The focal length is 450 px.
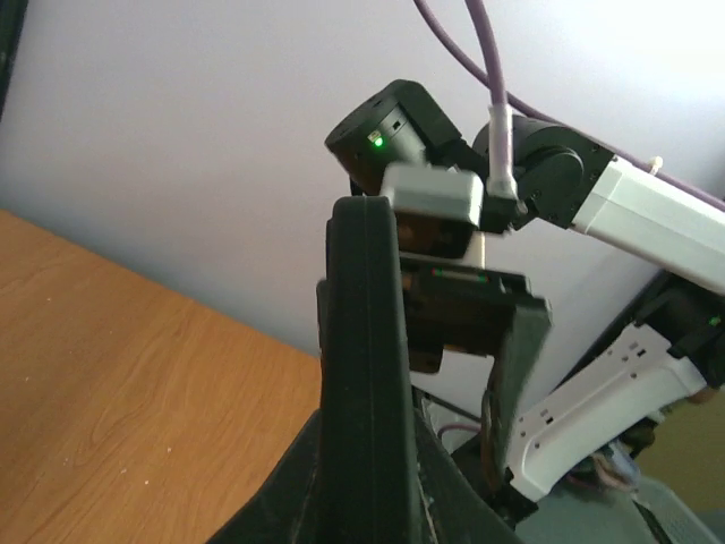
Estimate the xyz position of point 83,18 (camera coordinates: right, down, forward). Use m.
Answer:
(-0.365, -0.337, 0.580)

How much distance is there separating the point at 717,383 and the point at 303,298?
536 mm

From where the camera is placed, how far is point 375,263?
3.16 inches

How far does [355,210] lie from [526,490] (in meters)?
0.43

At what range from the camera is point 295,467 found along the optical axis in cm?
6.6

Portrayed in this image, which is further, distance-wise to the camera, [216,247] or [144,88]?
[216,247]

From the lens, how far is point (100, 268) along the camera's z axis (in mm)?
628

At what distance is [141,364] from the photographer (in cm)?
51.8

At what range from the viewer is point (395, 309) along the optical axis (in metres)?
0.07

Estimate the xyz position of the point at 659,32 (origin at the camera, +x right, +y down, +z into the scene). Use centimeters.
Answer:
(37.1, -29.7, 54.1)

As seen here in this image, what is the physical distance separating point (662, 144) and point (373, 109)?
1.698ft

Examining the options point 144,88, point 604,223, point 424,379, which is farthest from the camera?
point 424,379

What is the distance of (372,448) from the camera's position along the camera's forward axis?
5.9 centimetres

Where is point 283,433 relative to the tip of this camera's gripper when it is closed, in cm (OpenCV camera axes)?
(-9.4, 16.2, 44.9)

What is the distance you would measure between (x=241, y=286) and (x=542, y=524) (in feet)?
1.92

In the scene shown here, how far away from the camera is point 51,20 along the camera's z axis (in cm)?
58.2

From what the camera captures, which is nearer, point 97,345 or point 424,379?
point 97,345

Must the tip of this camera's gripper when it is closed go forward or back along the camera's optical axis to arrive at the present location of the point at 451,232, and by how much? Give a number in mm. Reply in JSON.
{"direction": "forward", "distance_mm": 118}

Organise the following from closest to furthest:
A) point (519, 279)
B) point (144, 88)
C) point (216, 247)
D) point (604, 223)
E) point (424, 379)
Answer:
point (519, 279) → point (604, 223) → point (144, 88) → point (216, 247) → point (424, 379)

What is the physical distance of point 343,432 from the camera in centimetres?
6.0

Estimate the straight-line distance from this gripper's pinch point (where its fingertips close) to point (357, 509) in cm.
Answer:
4.1

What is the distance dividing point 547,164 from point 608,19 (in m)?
0.40

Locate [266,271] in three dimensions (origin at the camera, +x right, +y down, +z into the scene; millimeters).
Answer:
(-147, -3, 711)

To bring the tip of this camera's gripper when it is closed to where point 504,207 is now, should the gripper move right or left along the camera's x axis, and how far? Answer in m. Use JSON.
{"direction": "right", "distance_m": 0.066}

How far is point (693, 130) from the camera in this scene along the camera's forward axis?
588 mm

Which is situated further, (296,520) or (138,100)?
(138,100)

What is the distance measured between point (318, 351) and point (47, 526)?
0.47 meters
